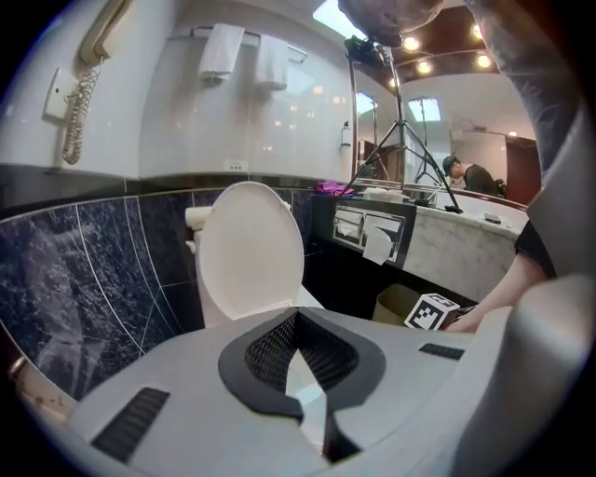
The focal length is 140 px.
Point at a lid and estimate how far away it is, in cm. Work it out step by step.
Position in the image: (251, 255)
Edges: (199, 261), (299, 234)
Size in pixels = √((299 − 199)² + (261 − 234)²) = 104 px
Actual size ≈ 34.0 cm
Depth = focal length × actual size / size in pixels = 140 × 34.0 / 104 = 45.8 cm
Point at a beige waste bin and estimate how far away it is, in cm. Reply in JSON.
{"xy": [398, 300], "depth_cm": 71.0}
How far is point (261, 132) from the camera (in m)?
0.54
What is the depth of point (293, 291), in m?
0.52
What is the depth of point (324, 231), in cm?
74.2
